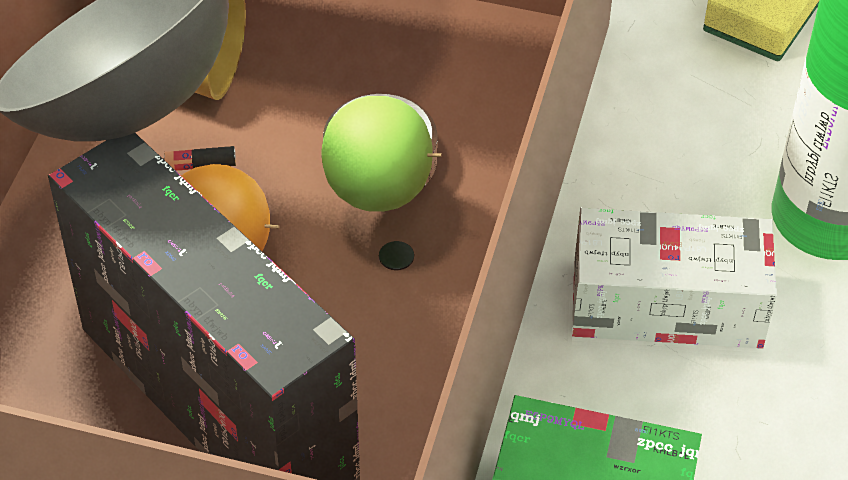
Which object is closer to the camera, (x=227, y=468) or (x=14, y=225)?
(x=227, y=468)

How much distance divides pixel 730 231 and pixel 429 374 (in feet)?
0.76

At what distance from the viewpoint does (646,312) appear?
1.30 m

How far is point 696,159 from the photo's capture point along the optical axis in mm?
1437

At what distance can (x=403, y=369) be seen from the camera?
4.299 feet

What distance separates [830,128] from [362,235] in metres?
0.34

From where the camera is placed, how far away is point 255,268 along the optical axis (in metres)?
1.15

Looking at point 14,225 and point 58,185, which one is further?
point 14,225

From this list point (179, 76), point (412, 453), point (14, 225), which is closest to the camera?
point (179, 76)

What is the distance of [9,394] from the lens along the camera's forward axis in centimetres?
129.5

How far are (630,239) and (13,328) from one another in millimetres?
436

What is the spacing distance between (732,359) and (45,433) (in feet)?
1.68

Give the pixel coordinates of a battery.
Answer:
[200, 157]

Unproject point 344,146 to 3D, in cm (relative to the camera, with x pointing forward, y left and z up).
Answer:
(130.3, 5.5, 6.4)

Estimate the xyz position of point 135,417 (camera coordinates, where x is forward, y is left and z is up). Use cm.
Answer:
(128.4, 19.6, -12.0)

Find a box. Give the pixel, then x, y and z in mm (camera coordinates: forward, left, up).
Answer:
(205, 317), at (1130, 130, -46)

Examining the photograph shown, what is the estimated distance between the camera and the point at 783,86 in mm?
1485

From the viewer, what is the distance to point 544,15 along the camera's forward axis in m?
1.53

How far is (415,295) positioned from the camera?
4.431 feet
